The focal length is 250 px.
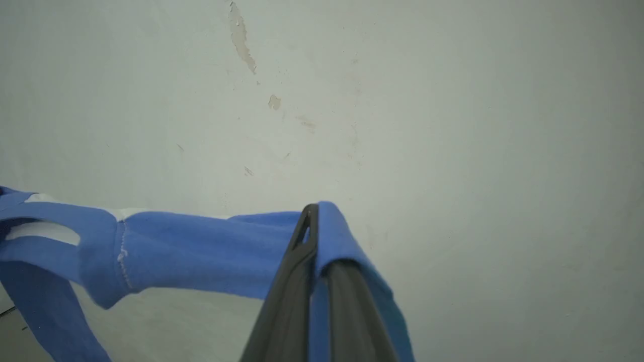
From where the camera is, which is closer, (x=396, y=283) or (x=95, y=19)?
(x=396, y=283)

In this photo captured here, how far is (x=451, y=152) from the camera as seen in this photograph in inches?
9.39

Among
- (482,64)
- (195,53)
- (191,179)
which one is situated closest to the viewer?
(482,64)

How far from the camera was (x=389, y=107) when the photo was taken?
25.0 cm

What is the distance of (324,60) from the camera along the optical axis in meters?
0.26

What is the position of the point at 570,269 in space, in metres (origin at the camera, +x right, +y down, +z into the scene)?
(0.242, 0.085, 0.227)

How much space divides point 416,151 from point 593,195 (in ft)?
0.50

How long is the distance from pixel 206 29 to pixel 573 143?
41.3cm

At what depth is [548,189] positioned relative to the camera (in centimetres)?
21.6

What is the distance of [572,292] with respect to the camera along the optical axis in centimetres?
23.2

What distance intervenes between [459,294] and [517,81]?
0.23 metres

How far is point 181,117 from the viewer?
14.13 inches

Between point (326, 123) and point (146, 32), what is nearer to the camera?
point (326, 123)

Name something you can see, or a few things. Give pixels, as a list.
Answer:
- garment (201, 251)

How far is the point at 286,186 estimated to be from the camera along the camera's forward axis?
32.3cm

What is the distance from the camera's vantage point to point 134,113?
1.323 ft

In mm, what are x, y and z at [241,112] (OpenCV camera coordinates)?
(-100, -87, 318)

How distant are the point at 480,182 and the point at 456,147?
0.134 ft
